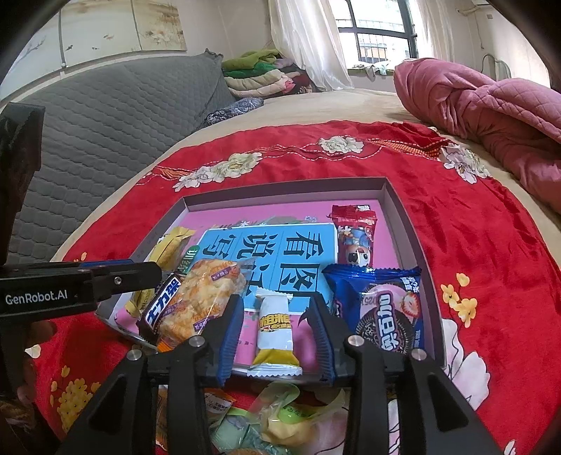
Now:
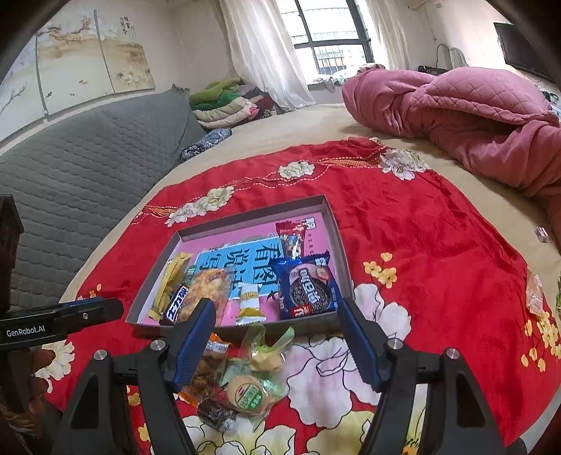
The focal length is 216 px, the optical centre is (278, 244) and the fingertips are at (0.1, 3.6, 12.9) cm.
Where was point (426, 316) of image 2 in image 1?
[508, 377]
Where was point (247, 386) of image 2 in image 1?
out of view
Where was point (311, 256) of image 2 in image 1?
[392, 270]
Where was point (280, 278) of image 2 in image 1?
[341, 301]
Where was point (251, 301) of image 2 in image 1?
[279, 335]
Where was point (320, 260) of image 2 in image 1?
[410, 282]
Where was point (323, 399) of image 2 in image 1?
out of view
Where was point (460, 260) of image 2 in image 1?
[535, 298]
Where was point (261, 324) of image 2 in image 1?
[293, 383]
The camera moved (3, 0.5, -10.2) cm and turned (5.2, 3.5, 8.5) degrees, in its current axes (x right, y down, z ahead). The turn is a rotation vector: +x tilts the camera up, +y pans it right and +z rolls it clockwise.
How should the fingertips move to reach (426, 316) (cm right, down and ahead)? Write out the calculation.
Match in image 1: (508, 377)
Lens distortion: too large to triangulate
Depth ≈ 17.0 cm
Right of the camera ≈ 15.0 cm
Down from the camera ≈ 7.3 cm
From the fingertips = (right, down, depth) − fingertips = (15.0, 7.3, 17.0) − (0.1, 3.6, 12.9) = (14.9, 3.7, 4.1) cm
Between the fingers? no
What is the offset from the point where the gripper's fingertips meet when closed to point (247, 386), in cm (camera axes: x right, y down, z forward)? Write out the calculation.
Match in image 1: out of view, so can't triangulate
Depth ≈ 16.0 cm
Right of the camera ≈ -2.7 cm
Down from the camera ≈ 12.6 cm
From the fingertips = (right, down, depth) − fingertips = (-2.7, 12.6, 16.0) − (0.1, 3.6, 12.9) = (-2.8, 9.0, 3.1) cm
Between the fingers? no
